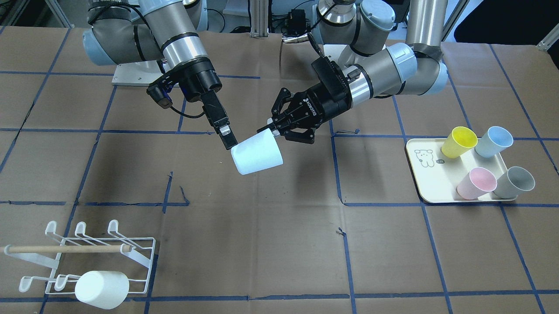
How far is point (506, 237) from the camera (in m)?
0.84
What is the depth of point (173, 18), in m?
0.55
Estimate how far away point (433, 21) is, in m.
0.65
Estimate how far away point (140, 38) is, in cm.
63.0
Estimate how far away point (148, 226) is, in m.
0.81
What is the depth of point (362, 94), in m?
0.58
